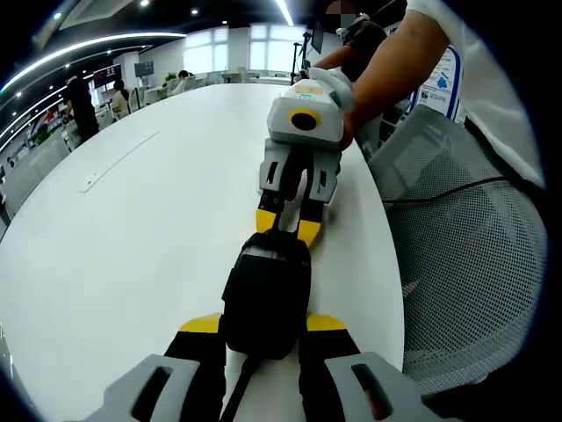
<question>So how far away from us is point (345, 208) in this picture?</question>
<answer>248 mm</answer>
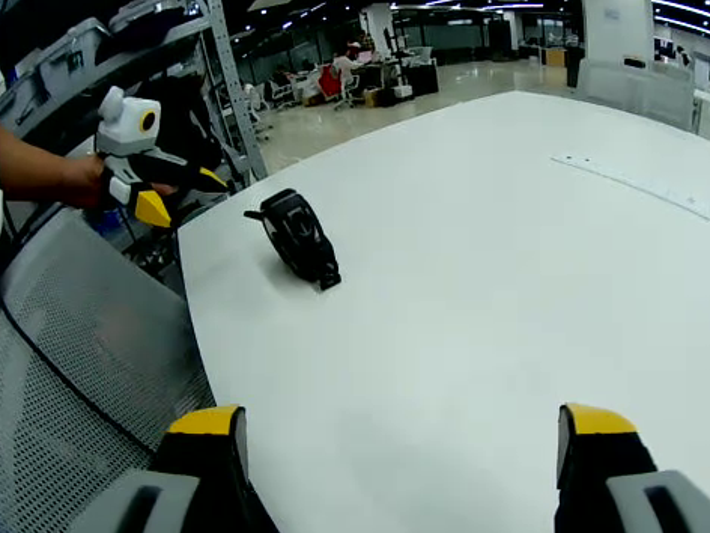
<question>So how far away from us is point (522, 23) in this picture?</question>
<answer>4129 mm</answer>
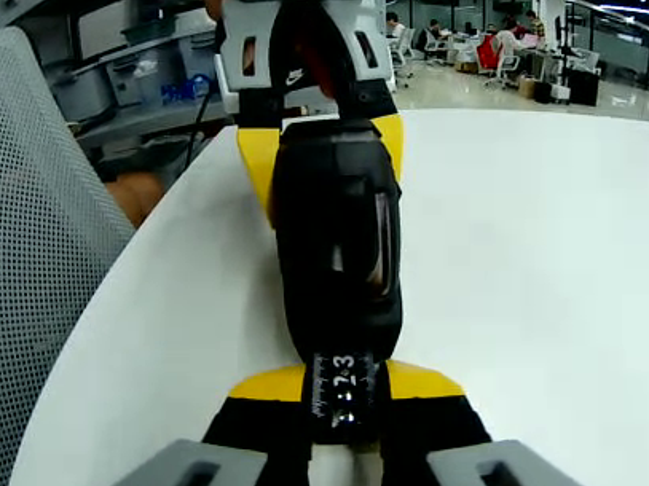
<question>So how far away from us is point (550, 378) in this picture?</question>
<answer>110 mm</answer>
